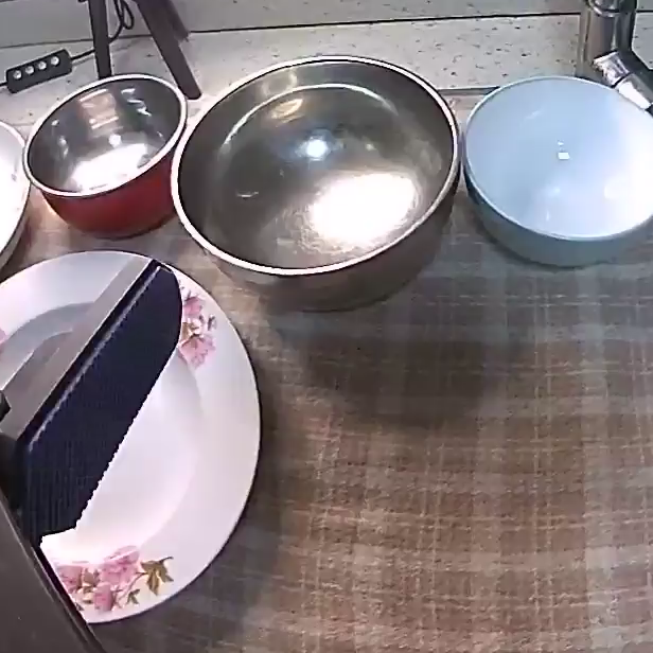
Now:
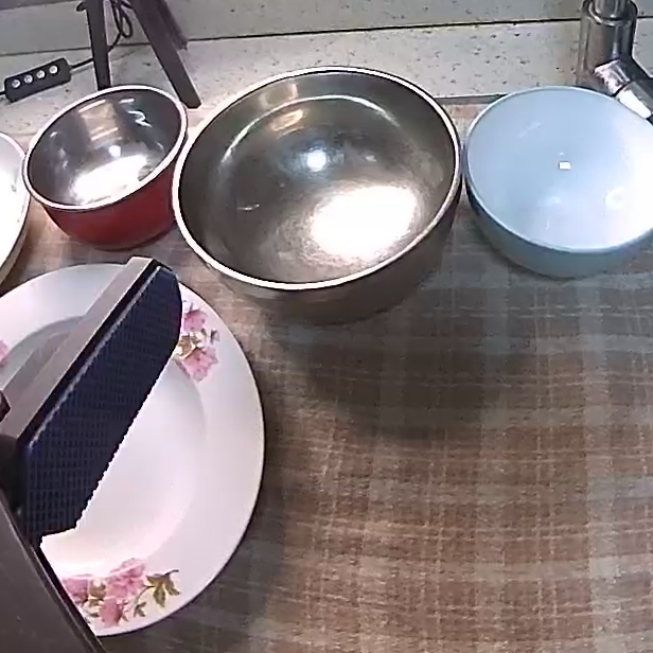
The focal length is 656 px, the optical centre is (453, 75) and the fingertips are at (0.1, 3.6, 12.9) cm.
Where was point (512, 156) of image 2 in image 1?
[511, 146]
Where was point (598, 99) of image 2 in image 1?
[597, 89]
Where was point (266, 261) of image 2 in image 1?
[265, 248]
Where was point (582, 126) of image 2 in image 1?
[581, 117]
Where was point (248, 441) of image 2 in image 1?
[245, 429]
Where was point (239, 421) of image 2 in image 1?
[235, 408]
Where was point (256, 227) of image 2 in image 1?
[254, 214]
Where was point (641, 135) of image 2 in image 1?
[640, 126]
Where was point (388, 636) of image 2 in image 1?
[383, 626]
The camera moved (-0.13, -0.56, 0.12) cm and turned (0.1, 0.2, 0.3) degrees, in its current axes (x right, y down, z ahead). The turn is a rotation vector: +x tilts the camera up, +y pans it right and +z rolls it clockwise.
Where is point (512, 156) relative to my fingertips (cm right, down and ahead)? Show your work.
Same point in image 1: (511, 146)
Lens distortion: small
Corrected for the turn = (511, 146) rotated by (-0.1, -0.2, -0.3) degrees = (509, 147)
Disparity in y = 147 - 156 = -9 px, too small to triangulate
Depth ≈ 35.1 cm
Right of the camera = (x - centre x) × depth / focal length = (512 - 453) × 35.1 / 656 = 3.2 cm
Down from the camera = (y - centre y) × depth / focal length = (156 - 75) × 35.1 / 656 = 4.3 cm
From the fingertips = (right, down, depth) - fingertips = (3.2, 4.3, 35.1) - (0.1, 3.6, 12.9) = (3.1, 0.7, 22.2) cm
Is that point where the fingertips would close? no
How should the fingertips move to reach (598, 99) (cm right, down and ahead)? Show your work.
Same point in image 1: (597, 89)
Lens distortion: small
Corrected for the turn = (597, 89) rotated by (-0.1, -0.2, -0.3) degrees = (595, 89)
Disparity in y = 89 - 99 = -10 px
Pixels from centre = 89 - 75 = 14 px
Depth = (focal length × move down - pixels from centre × move ahead) / disparity = (656 × (-0.56) - 14 × 0.12) / (-10) = (-367.36 - 1.68) / (-10) = -369.04 / (-10) = 36.9 cm
Right of the camera ≈ 8.3 cm
Down from the camera ≈ 1.4 cm
From the fingertips = (right, down, depth) - fingertips = (8.3, 1.4, 36.9) - (0.1, 3.6, 12.9) = (8.2, -2.2, 24.0) cm
Is that point where the fingertips would close? no
